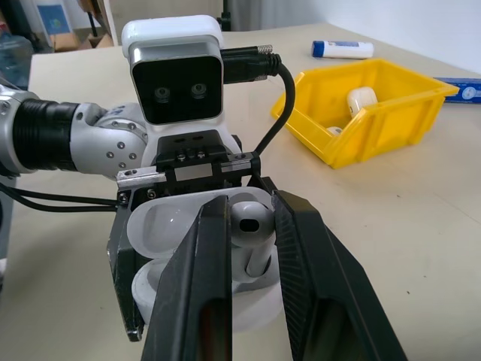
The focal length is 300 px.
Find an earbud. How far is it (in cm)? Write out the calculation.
Position in the image: (254, 238)
Opposite edges: (252, 201), (252, 246)
Size in the image = 246 − 201 = 45 px
Real size ≈ 1.4 cm
Distance = focal length × real size / size in the image = 300 × 1.4 / 45 = 9.3 cm
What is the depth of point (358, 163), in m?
0.357
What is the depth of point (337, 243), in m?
0.070
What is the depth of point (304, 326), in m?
0.063
